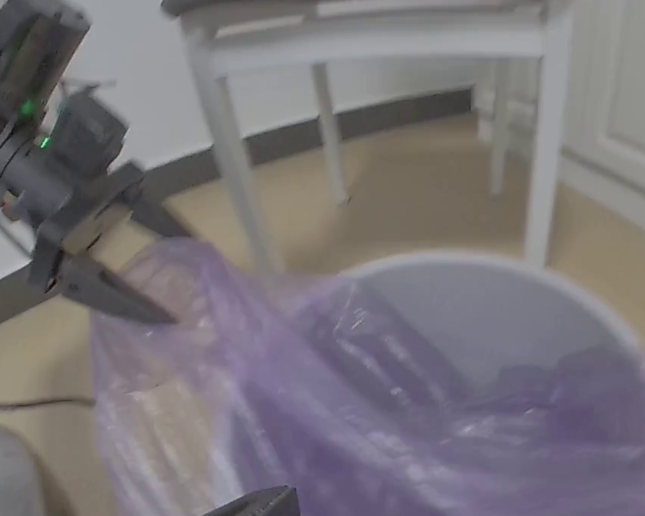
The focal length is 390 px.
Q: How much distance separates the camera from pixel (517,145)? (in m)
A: around 0.885 m
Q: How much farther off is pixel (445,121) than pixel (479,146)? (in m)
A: around 0.203 m
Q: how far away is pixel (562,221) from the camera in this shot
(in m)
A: around 0.653 m
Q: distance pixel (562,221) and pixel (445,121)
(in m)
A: around 0.662 m
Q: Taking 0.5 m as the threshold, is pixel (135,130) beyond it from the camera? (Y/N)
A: Y
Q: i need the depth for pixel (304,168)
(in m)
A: around 1.080 m
